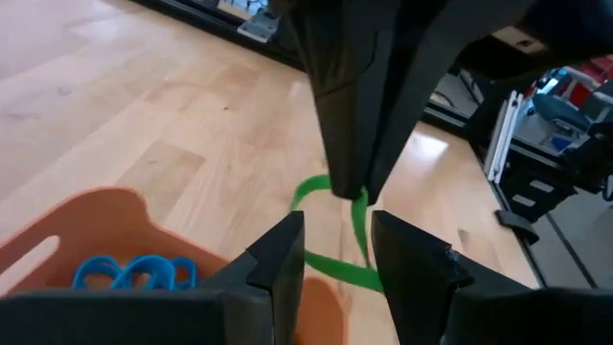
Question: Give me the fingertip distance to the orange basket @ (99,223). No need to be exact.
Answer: around 14 cm

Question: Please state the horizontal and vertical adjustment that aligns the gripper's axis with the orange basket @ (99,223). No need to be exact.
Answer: left: 13 cm, down: 3 cm

